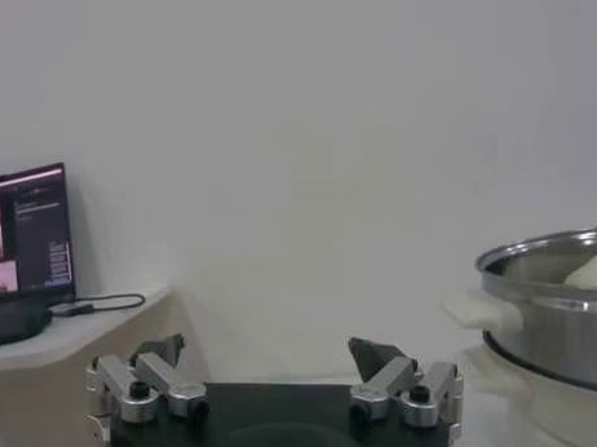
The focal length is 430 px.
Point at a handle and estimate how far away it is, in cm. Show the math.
Location: (477, 310)
Endpoints: (441, 305), (520, 314)
Apparent size = sqrt((520 - 441)**2 + (314 - 305)**2) = 80 px
Physical size ~ 7.1 cm
Depth = focal length * physical size / apparent size = 430 * 7.1 / 80 = 38.2 cm
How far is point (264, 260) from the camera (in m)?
0.751
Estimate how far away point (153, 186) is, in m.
0.787
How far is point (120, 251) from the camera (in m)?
0.810
